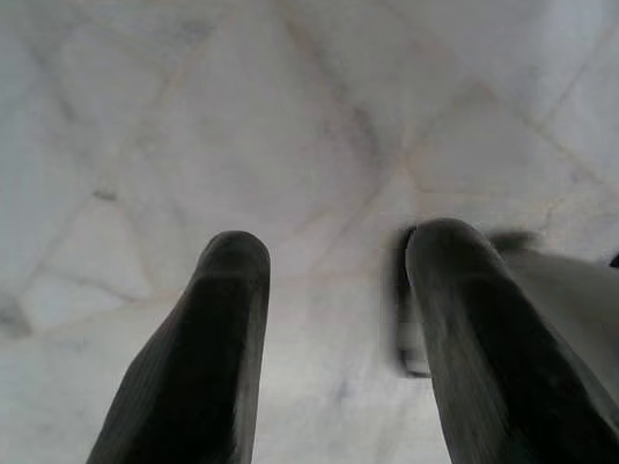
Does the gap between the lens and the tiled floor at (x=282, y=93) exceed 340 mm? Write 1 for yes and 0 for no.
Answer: 1
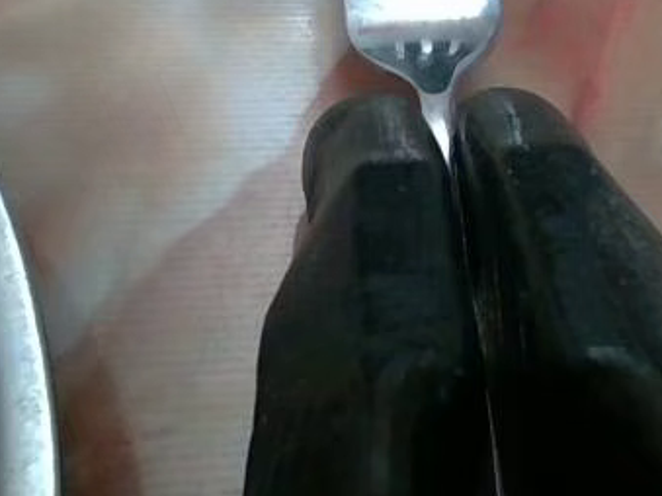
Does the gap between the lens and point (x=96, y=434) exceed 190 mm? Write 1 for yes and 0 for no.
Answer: 0
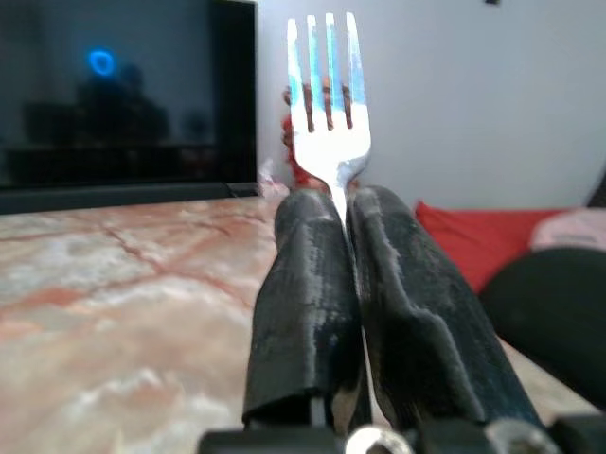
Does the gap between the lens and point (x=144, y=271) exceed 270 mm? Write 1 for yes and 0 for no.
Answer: 1
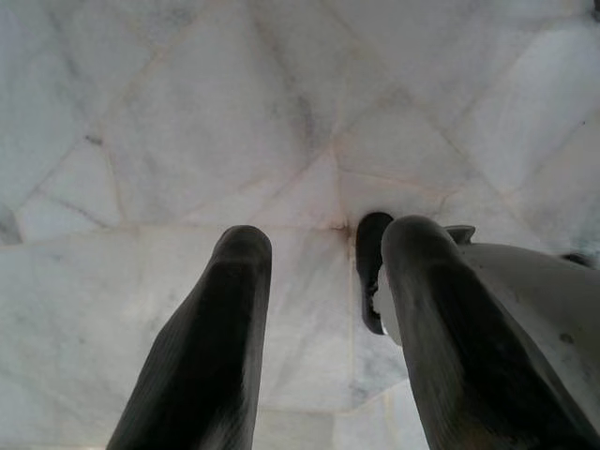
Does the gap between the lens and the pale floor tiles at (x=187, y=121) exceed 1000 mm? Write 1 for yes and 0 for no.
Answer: 0
